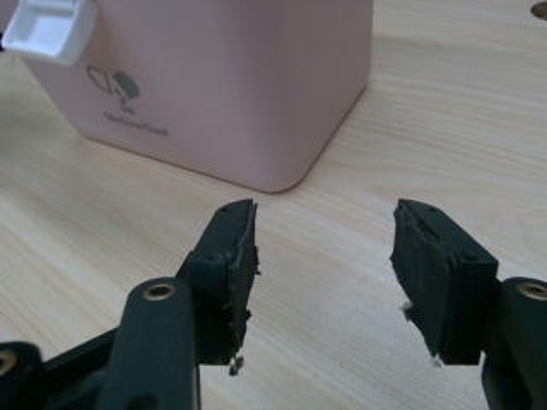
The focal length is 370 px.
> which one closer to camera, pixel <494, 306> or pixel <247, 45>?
Pixel <494, 306>.
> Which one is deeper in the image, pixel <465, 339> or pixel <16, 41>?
Pixel <16, 41>.
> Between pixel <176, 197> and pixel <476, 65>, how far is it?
9.8 inches.
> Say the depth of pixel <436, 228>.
3.2 inches.
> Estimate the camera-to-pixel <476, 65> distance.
11.1 inches.
